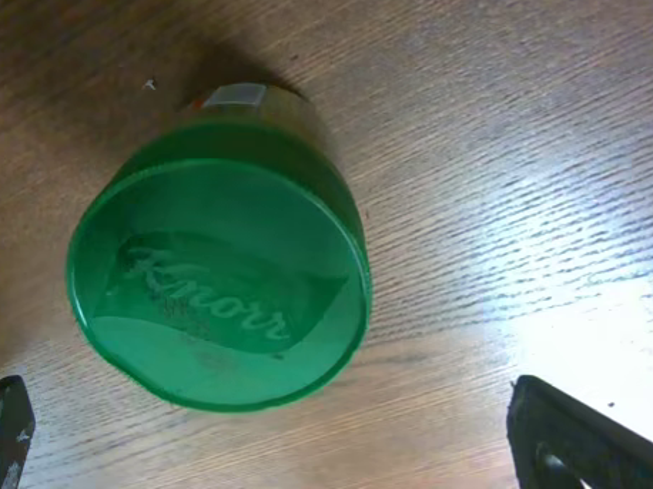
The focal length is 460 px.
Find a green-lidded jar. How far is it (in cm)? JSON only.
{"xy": [218, 270], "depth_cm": 9.6}
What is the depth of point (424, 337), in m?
0.21
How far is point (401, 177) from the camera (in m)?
0.17
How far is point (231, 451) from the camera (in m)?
0.24
